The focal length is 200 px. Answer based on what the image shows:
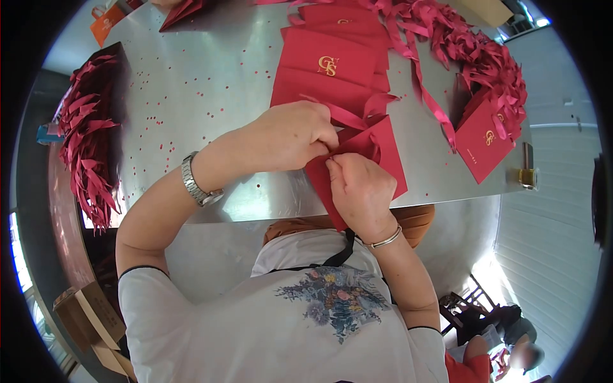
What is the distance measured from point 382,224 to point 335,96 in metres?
0.188

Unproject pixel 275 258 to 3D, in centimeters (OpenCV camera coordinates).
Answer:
(-7.0, 11.7, 38.4)

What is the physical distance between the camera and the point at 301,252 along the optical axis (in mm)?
368

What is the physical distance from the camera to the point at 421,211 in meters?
0.510

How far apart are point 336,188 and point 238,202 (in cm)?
15.6

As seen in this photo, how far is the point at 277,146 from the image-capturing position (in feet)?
0.572

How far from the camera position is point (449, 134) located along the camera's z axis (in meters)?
0.289

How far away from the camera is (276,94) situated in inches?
9.78

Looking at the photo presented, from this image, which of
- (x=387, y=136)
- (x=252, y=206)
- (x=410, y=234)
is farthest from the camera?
(x=410, y=234)

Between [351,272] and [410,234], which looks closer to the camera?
[351,272]

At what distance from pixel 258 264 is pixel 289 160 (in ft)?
0.963

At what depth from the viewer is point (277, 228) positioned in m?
0.458

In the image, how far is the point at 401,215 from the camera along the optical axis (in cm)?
48.6

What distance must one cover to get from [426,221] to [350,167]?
446 millimetres

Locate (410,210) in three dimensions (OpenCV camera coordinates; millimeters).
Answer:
(280, 25, 494)

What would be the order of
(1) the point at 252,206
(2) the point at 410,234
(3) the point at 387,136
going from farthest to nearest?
(2) the point at 410,234
(1) the point at 252,206
(3) the point at 387,136

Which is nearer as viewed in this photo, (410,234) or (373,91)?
(373,91)

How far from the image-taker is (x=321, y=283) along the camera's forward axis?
0.909 feet

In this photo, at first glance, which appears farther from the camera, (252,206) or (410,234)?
(410,234)

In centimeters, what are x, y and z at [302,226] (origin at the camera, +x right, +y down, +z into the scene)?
(-1.7, 5.8, 44.8)

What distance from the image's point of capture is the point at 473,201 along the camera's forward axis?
1.035 meters

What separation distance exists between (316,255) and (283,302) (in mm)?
158

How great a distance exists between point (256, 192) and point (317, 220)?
193 millimetres
